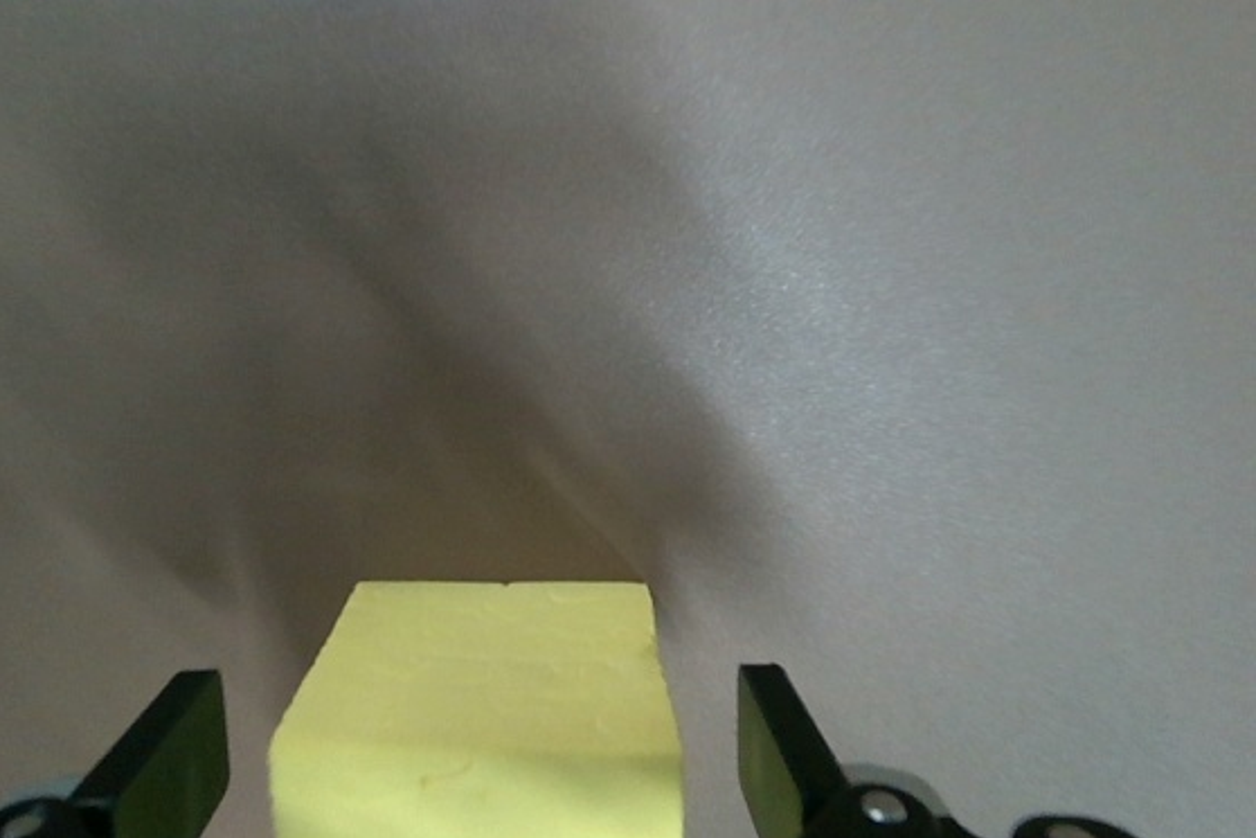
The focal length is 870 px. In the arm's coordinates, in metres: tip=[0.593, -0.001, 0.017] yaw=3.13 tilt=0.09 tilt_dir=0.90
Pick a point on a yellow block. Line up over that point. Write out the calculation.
Yellow block: at (480, 685)
Going straight down, the gripper lands at: (483, 679)
Gap right in the picture ≈ 0.002 m
Gap up in the picture ≈ 0.010 m
Picture right, in the arm's axes = (cos(yaw), sin(yaw)) = (cos(3.13), sin(3.13)) = (-1.000, 0.012)
Picture up, in the arm's axes = (-sin(yaw), cos(yaw)) = (-0.012, -1.000)
Move = gap right × picture right + gap up × picture up = 0.002 × (-1.000, 0.012) + 0.010 × (-0.012, -1.000) = (-0.002, -0.010) m
Target = tip + move = (0.593, -0.001) + (-0.002, -0.010) = (0.591, -0.011) m
Distance to move = √((-0.002)² + (-0.010)²) = 0.010 m
Lined up to begin with (within 0.02 m)? 0.010 < 0.02, so yes
